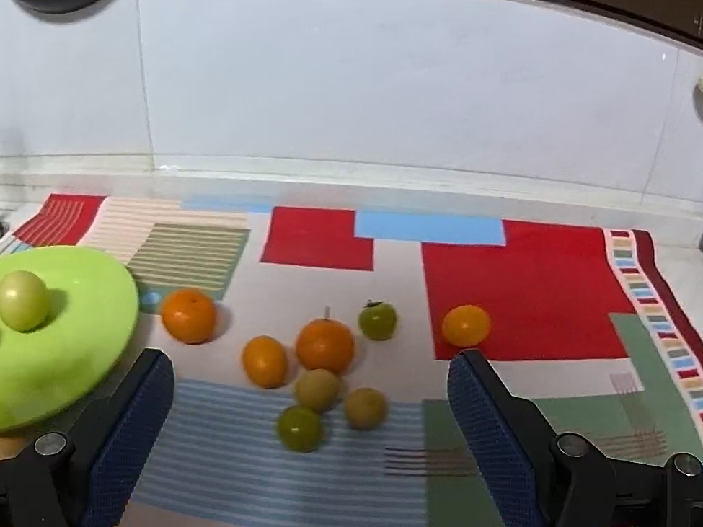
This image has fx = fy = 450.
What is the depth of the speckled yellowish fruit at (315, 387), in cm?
27.6
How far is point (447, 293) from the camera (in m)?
0.369
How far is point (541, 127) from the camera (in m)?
0.411
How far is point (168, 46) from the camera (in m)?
0.413
